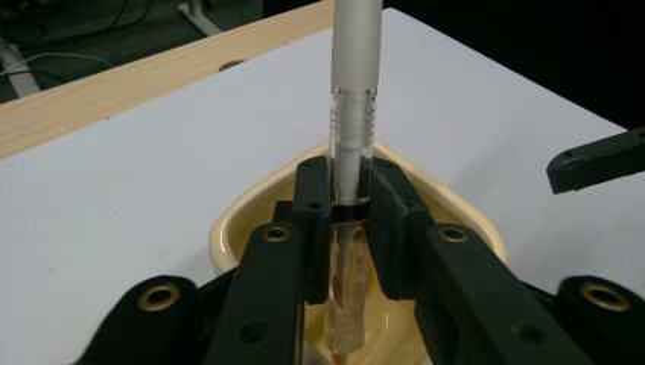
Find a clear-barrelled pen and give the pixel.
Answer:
(352,114)

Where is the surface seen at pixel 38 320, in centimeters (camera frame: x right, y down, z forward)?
(-16.3, 7.9, 18.8)

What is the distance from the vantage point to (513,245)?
24.9 cm

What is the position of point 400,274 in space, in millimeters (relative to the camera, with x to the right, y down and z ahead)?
(19, 23, 82)

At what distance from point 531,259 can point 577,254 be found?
0.040m

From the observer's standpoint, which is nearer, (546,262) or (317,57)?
(546,262)

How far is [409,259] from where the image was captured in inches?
3.22

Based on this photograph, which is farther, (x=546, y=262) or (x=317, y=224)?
(x=546, y=262)

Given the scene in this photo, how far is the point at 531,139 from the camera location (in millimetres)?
330

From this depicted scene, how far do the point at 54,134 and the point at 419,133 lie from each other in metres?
0.338

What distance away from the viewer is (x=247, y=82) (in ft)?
1.099

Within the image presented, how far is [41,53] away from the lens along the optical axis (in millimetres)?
1483

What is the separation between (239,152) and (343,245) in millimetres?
201

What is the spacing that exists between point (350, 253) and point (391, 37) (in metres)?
0.396

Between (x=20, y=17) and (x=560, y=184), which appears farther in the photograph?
(x=20, y=17)

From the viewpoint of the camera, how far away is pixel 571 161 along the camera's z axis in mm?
160

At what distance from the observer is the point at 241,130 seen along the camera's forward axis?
294 millimetres

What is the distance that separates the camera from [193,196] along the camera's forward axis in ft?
0.812
